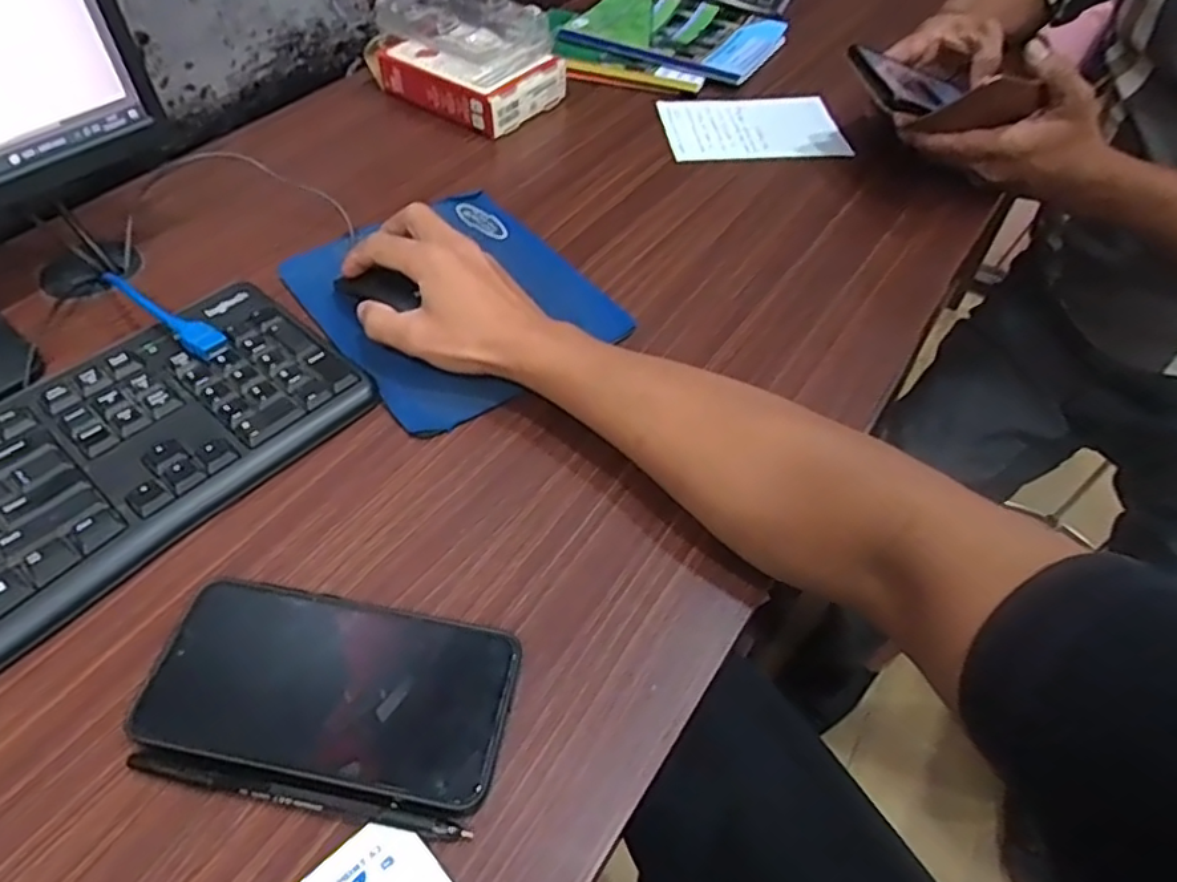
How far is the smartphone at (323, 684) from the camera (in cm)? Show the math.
Edge pixels: (164, 655), (504, 729)
Actual size parallel to the image plane ≈ 15.8 cm
Apparent size = √((504 - 164)² + (729 - 655)²) = 348 px
Focal length ≈ 740 px
Depth = focal length × actual size / apparent size = 740 × 15.8 / 348 = 33.6 cm
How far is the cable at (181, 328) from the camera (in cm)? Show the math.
Edge pixels: (103, 279), (227, 346)
Actual size parallel to the image plane ≈ 8.9 cm
Apparent size = √((227 - 103)² + (346 - 279)²) = 141 px
Depth = focal length × actual size / apparent size = 740 × 8.9 / 141 = 46.7 cm
